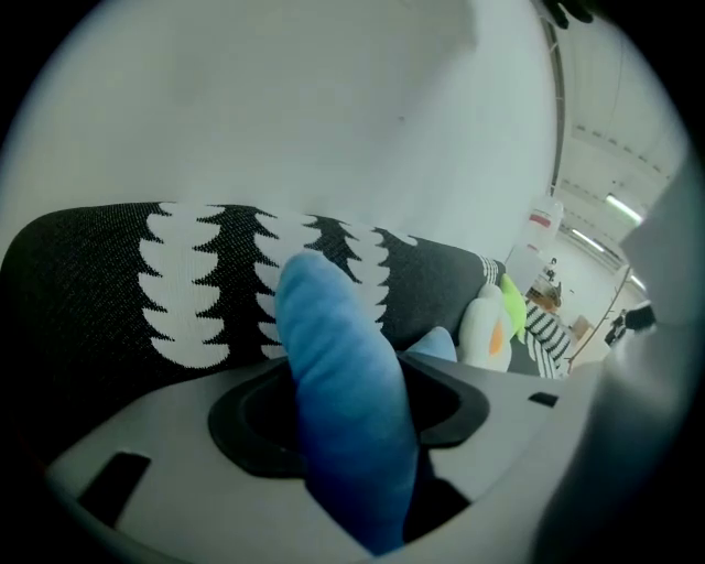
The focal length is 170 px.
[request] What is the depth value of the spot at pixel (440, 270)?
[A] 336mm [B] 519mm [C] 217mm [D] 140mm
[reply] C
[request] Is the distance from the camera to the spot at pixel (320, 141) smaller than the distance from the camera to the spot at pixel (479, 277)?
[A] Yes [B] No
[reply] A
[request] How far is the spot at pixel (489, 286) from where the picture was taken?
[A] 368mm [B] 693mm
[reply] A
